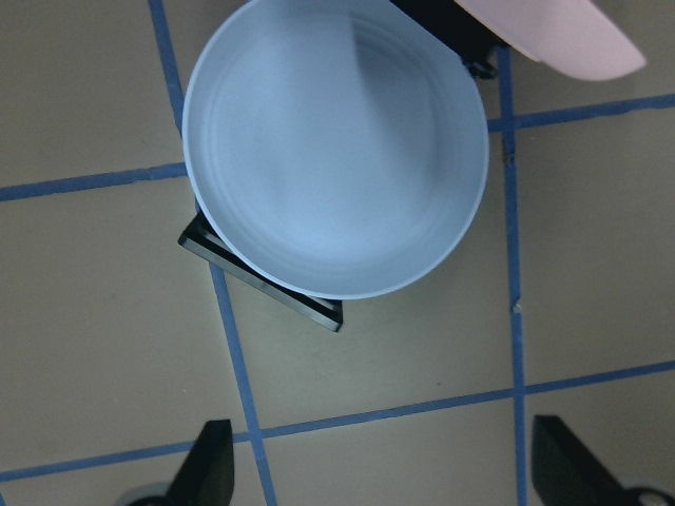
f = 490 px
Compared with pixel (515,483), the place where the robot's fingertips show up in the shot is higher.
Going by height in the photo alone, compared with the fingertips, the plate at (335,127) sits higher.
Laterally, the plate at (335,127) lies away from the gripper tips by 0.7 inches to the left.
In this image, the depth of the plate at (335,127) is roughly 13.8 inches.
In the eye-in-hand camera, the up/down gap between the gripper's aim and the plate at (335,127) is 5.0 inches up.
